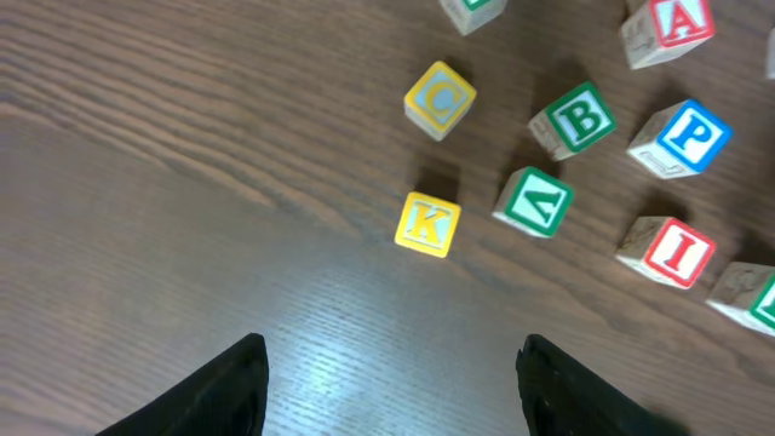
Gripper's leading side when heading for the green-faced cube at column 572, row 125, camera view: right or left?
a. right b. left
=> a
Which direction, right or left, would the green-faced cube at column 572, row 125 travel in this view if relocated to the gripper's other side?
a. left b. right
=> a
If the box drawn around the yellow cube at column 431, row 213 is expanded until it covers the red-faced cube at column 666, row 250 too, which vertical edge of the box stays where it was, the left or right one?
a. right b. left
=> b
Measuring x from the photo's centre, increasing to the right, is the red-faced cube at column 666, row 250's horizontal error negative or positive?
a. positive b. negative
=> a
